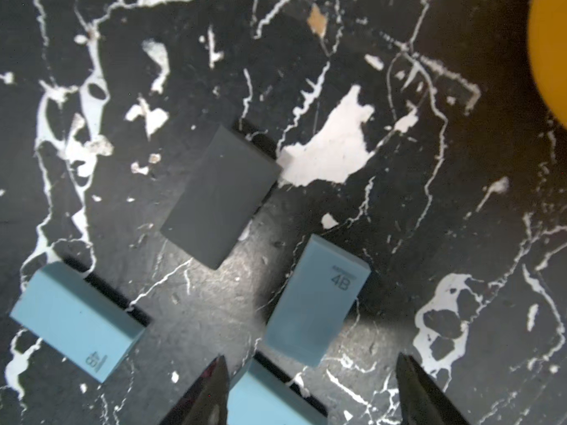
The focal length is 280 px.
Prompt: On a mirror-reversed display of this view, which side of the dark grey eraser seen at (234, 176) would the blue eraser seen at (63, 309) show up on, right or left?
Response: right

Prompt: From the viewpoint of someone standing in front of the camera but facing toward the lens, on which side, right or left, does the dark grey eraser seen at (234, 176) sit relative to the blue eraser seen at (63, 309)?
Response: left

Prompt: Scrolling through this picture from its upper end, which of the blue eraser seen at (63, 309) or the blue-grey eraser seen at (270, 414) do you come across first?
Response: the blue eraser

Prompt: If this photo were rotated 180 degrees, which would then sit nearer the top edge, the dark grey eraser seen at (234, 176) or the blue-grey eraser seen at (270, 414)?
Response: the blue-grey eraser

